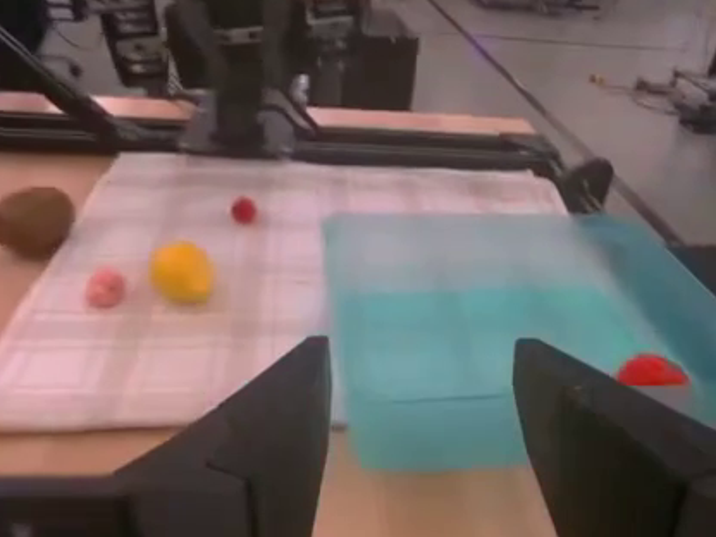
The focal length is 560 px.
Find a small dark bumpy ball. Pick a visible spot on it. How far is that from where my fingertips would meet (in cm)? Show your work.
Where the fingertips would meet: pixel (413, 374), depth ≈ 10.9 cm
Small dark bumpy ball: pixel (30, 221), depth ≈ 44.4 cm
Ahead = object depth - fingertip depth = 44.4 - 10.9 = 33.5 cm
Right of the fingertips ≈ -27.4 cm
Down from the fingertips ≈ -6.5 cm
Straight-line distance = √(ahead² + right² + down²) = √(33.5² + (-27.4)² + (-6.5)²) = 43.8 cm
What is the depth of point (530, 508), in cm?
31.2
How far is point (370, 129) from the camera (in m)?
0.712
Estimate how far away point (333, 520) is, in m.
0.297
